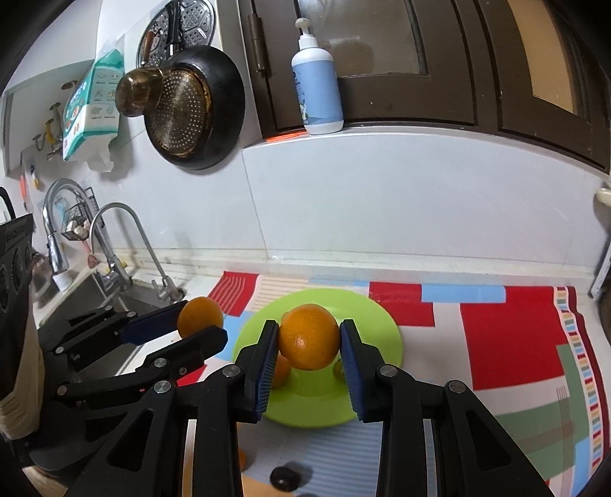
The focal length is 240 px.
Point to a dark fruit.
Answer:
[285, 478]

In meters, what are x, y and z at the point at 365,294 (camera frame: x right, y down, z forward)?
(0.087, 0.049, 0.357)

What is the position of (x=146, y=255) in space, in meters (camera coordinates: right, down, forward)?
(-0.473, -0.023, 0.569)

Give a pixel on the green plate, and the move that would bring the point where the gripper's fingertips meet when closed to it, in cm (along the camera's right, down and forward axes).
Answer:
(374, 329), offset (8.7, 5.2, 16.8)

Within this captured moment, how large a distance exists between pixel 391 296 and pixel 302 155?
9.75 inches

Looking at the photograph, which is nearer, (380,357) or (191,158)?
(380,357)

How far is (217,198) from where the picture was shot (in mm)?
393

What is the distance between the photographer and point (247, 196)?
14.65 inches

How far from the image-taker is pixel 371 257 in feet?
1.212

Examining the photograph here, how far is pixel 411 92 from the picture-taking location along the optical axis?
25.9 centimetres

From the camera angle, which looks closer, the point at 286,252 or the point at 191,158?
the point at 191,158

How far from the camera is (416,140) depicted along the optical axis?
248mm

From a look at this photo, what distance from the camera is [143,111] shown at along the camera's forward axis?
25.7 cm

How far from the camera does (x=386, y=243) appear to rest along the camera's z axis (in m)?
0.349

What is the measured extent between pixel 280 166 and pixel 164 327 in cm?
27.4

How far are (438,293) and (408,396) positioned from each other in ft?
1.052

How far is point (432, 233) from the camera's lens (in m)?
0.315

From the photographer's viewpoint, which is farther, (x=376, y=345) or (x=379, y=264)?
(x=379, y=264)

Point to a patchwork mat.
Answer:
(508, 344)

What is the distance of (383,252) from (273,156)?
0.225m

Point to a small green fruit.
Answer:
[338, 369]
